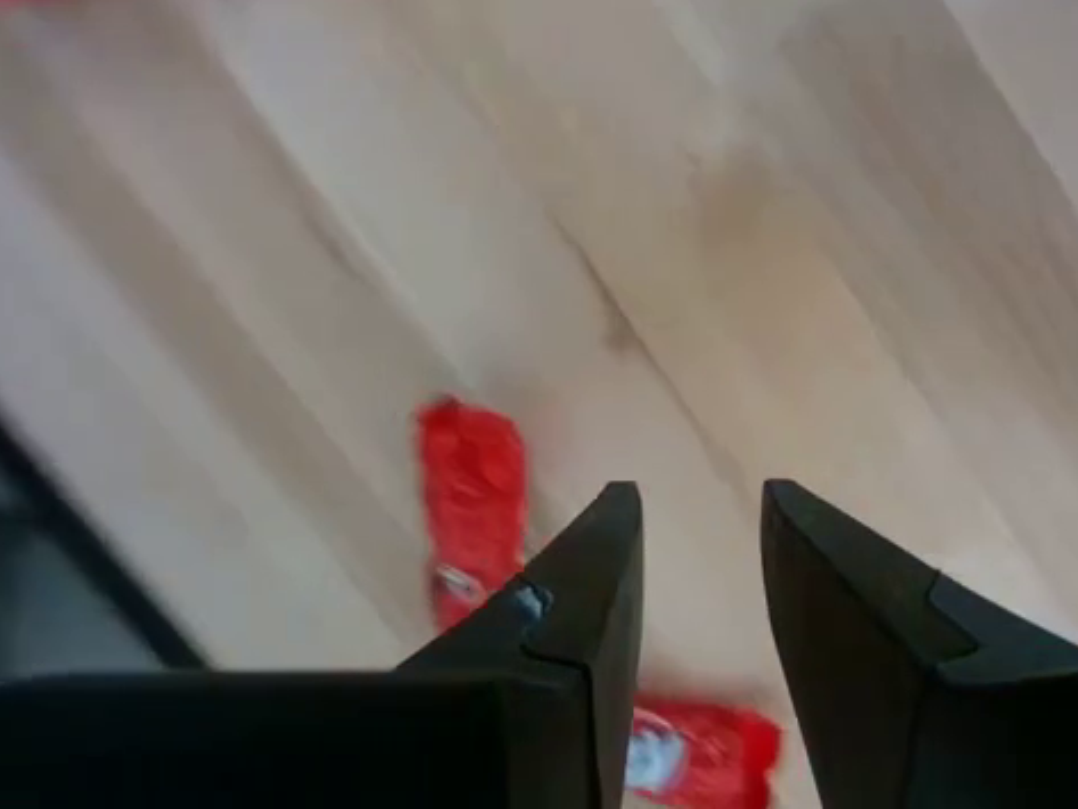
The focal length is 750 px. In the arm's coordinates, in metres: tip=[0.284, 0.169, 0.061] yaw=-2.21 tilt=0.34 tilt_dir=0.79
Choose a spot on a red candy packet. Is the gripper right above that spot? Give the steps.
Red candy packet: at (705, 744)
Where the gripper would land: (792, 391)
Error right in the image: about -0.014 m
Error up in the image: about -0.089 m
Image right, in the arm's axes = (cos(yaw), sin(yaw)) = (cos(-2.21), sin(-2.21)) = (-0.597, -0.803)
Image up, in the arm's axes = (-sin(yaw), cos(yaw)) = (0.803, -0.597)
Move = error right * image right + error up * image up = -0.014 * (-0.597, -0.803) + (-0.089) * (0.803, -0.597) = (-0.063, 0.064) m
Target = tip + move = (0.284, 0.169) + (-0.063, 0.064) = (0.221, 0.233) m
Distance to move = sqrt((-0.063)^2 + 0.064^2) = 0.090 m
Lined up (within 0.02 m)? 0.090 >= 0.02, so no
